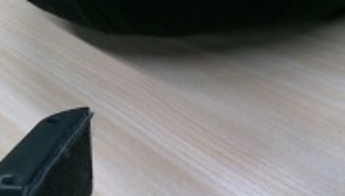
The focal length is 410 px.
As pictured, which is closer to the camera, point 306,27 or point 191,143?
point 191,143

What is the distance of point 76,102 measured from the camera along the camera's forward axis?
19.7 centimetres

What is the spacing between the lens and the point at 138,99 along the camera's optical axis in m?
0.191

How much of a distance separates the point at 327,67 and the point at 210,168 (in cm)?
7.1

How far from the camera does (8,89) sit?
21.3 cm

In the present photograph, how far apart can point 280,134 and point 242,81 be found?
0.032m

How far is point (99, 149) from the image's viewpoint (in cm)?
17.7

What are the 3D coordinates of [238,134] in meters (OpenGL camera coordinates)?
(0.027, -0.015, -0.167)

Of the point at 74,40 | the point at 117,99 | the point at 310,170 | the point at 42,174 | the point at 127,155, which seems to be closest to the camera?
the point at 42,174

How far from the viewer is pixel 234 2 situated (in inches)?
6.42

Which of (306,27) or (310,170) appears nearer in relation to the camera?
(310,170)

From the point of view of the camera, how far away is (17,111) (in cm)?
20.1

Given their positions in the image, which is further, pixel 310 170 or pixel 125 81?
pixel 125 81

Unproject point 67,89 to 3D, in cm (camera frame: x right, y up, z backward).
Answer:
(-5.2, 0.4, -20.4)

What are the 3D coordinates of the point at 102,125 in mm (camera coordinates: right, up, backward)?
(-31, -12, -185)

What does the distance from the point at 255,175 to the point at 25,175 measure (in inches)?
4.08

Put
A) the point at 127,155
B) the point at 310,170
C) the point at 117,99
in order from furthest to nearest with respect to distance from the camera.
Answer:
the point at 117,99 → the point at 127,155 → the point at 310,170

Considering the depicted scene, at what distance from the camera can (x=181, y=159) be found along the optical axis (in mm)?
166

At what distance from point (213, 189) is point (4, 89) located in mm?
125

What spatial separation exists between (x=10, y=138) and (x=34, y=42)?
0.215ft

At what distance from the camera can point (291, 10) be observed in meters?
0.171

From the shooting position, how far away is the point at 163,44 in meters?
0.212
